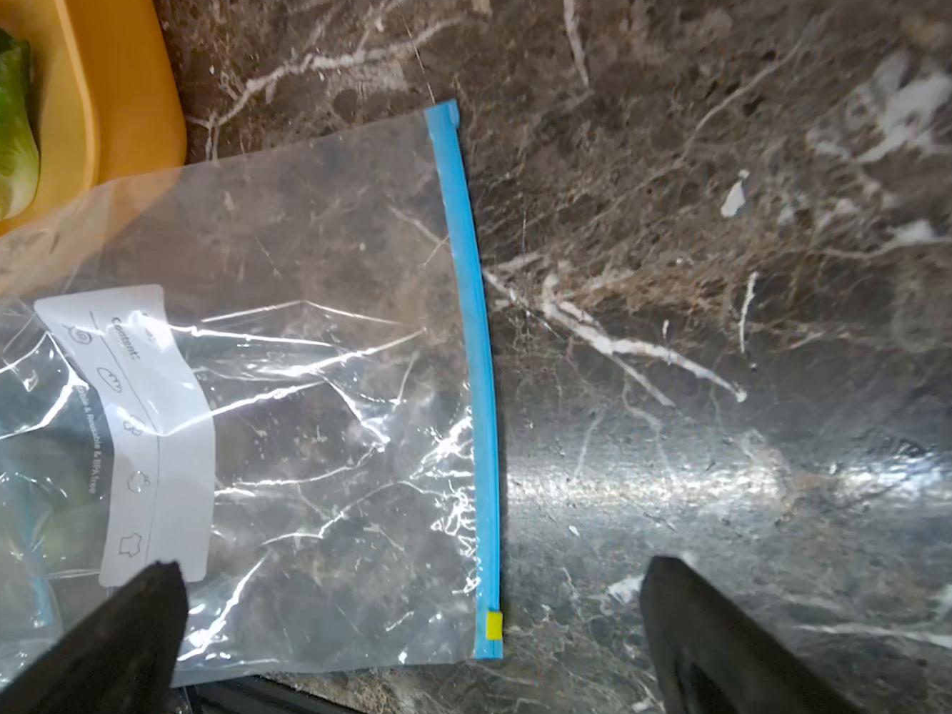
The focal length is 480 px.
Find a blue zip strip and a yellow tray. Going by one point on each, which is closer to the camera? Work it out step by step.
Blue zip strip: pixel (440, 115), depth ≈ 22.6 cm
Yellow tray: pixel (88, 35), depth ≈ 26.7 cm
Depths: 22.6 < 26.7
Closer: blue zip strip
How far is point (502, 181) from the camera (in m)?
0.216
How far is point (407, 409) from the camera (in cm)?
26.8
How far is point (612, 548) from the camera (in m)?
0.217
